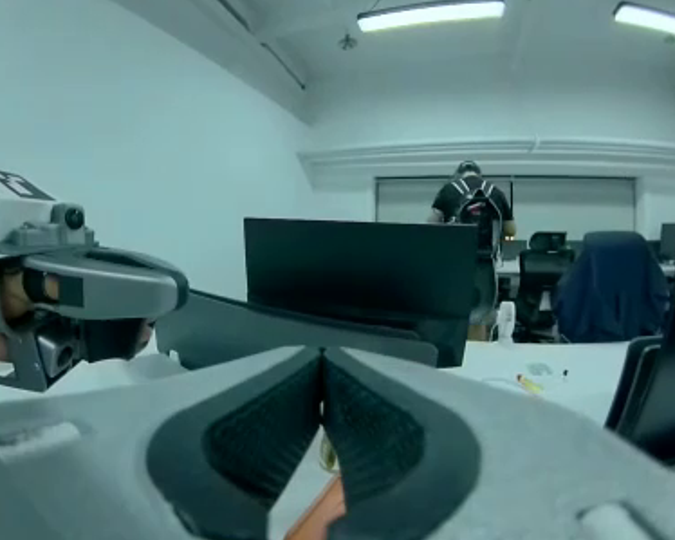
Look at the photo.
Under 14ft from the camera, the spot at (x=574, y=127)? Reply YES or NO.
YES.
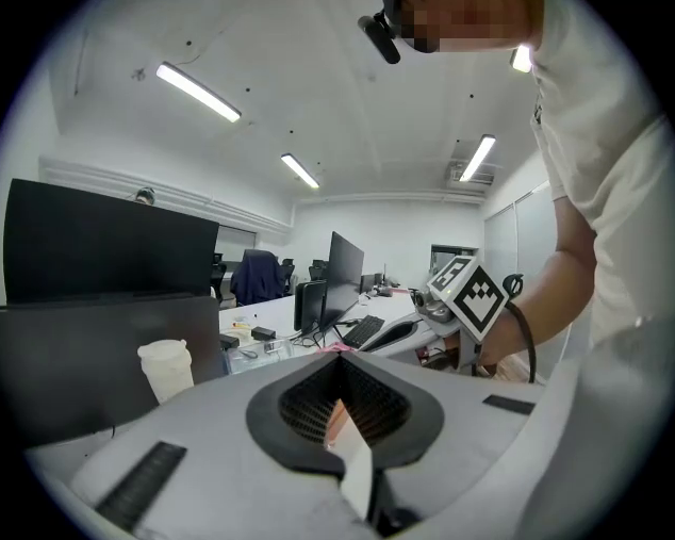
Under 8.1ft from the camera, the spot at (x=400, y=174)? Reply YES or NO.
NO.
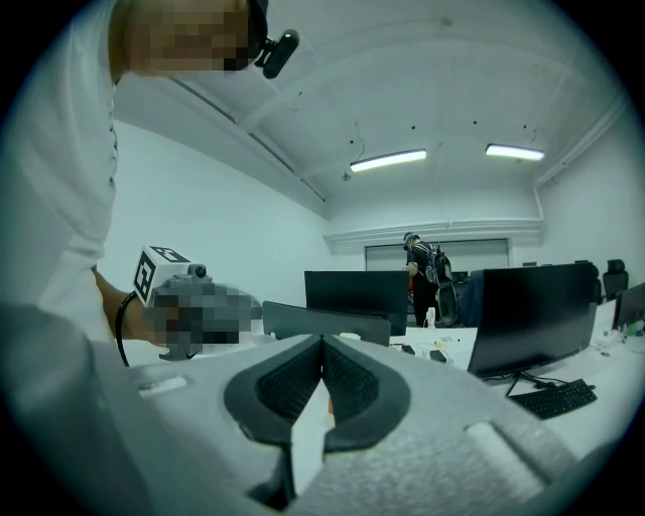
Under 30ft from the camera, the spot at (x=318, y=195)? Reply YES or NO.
YES.
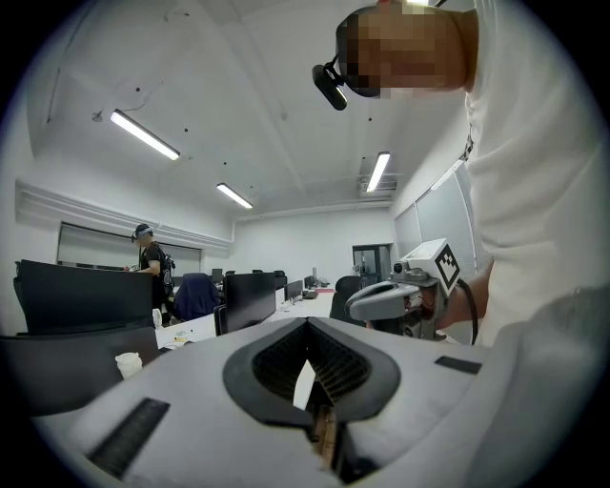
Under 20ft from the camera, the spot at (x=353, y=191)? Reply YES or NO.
YES.
